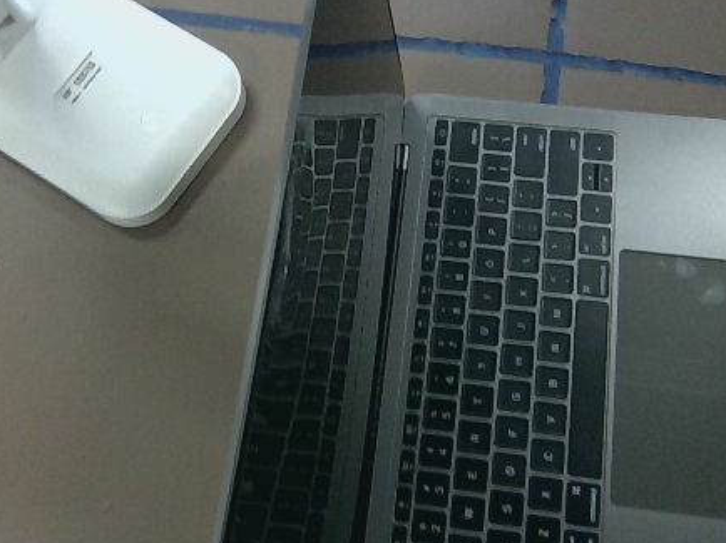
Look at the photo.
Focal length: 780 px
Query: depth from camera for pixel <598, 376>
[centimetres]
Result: 41.1 centimetres
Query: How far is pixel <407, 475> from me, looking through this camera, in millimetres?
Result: 400 millimetres
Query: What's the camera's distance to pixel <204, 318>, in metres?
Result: 0.428 metres
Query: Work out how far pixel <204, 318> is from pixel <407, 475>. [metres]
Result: 0.138 metres
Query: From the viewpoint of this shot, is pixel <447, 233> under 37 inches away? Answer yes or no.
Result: Yes
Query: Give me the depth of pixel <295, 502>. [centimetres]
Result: 25.5 centimetres
